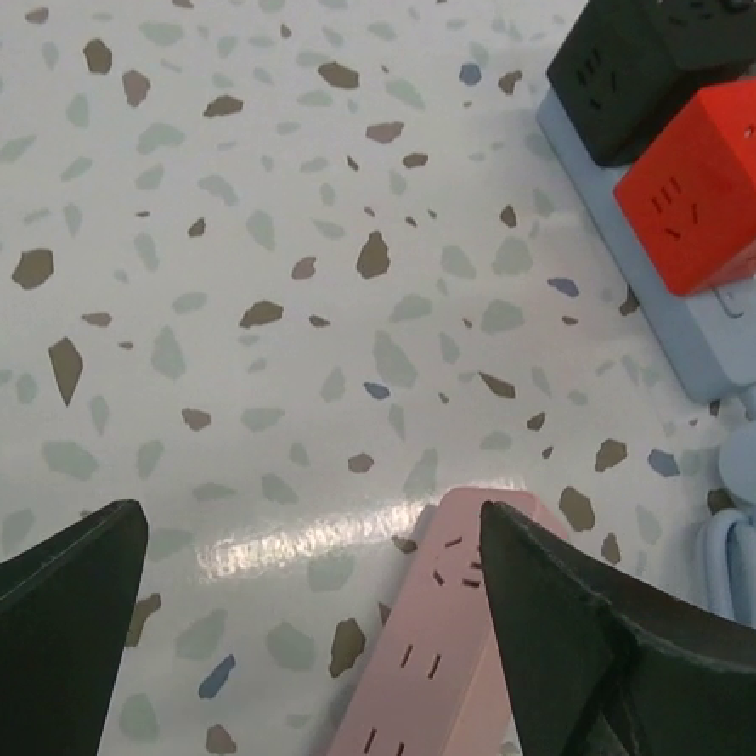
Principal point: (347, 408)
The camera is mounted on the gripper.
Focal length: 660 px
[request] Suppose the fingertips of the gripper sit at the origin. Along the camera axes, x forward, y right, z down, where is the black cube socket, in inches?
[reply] [4.5, 4.9, -6.5]
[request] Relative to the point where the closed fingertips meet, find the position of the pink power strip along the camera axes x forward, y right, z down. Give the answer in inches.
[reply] [1.8, 1.1, 2.9]
